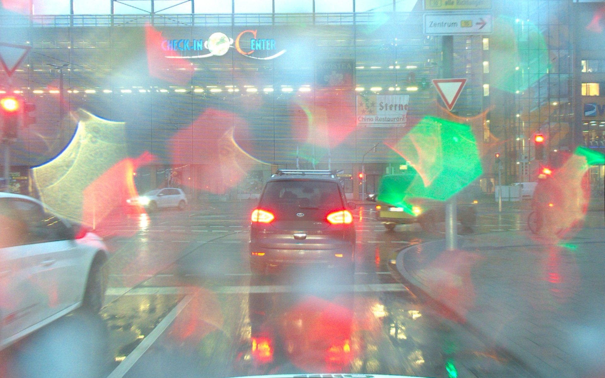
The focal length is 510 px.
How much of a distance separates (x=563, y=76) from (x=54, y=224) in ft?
36.4

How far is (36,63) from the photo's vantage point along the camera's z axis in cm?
1123

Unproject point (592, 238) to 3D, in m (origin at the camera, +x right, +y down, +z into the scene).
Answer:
(7.68, 1.34, 13.71)

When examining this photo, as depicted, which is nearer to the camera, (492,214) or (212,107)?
(492,214)

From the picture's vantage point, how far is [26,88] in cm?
1124

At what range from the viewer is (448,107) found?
481 inches

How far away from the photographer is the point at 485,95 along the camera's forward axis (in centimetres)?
1211

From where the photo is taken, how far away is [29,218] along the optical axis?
15.0 feet

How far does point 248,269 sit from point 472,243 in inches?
312

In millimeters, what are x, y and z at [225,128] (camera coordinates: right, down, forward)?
(-10781, -7251, 66886)

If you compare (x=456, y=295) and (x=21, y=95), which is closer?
(x=456, y=295)

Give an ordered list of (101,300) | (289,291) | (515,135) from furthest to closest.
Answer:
(515,135), (289,291), (101,300)

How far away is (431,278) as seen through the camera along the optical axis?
8.62 m

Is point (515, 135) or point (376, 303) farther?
point (515, 135)

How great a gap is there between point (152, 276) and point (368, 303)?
3.72 meters

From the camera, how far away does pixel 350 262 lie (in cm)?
793

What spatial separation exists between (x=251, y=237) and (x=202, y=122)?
200 feet

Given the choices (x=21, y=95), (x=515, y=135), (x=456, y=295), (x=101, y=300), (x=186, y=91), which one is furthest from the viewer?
(x=186, y=91)

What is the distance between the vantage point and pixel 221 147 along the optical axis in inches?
2630

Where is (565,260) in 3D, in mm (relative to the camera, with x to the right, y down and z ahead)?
(4917, 1349, 9693)

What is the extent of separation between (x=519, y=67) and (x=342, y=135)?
5502 centimetres

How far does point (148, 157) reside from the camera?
67.1m

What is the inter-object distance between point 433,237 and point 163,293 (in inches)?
280
